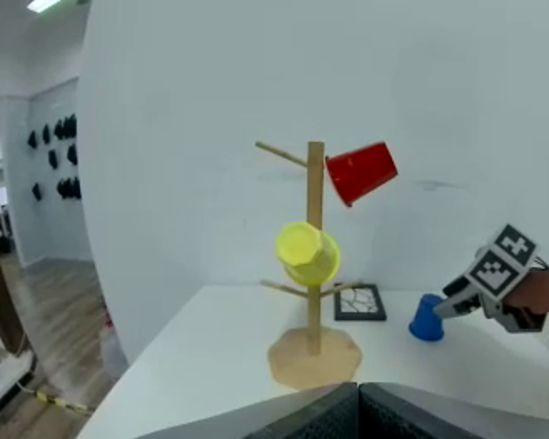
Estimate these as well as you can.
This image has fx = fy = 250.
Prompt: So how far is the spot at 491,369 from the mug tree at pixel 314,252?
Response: 39.0 cm

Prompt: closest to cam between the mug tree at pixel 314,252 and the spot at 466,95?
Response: The mug tree at pixel 314,252 sits closer.

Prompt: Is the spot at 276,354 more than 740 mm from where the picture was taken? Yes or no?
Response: No

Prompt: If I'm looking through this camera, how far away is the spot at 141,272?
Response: It's roughly 75.5 cm from the lens.

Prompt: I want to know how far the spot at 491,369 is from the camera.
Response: 27.4 cm or so.

